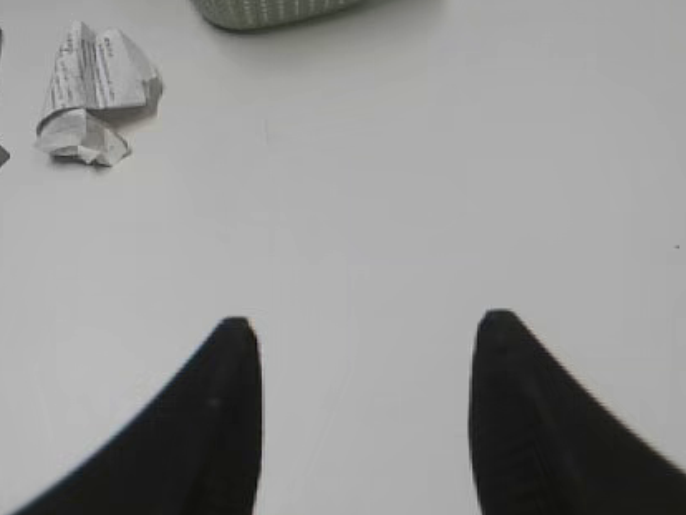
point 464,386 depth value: 36.2 cm
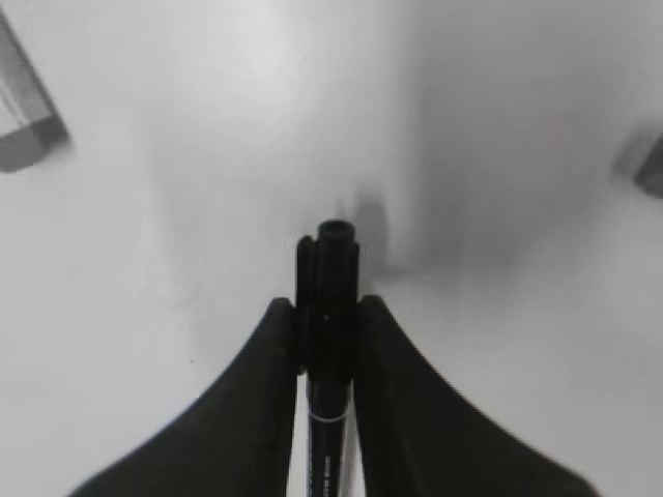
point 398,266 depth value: 13.4 cm
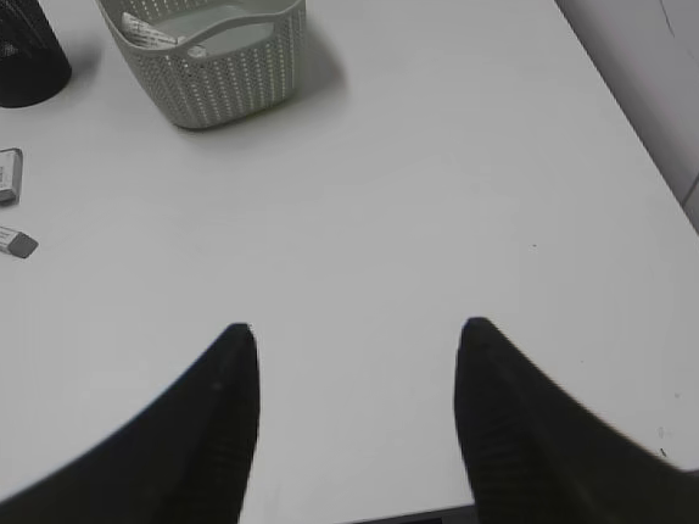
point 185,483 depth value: 7.5 cm
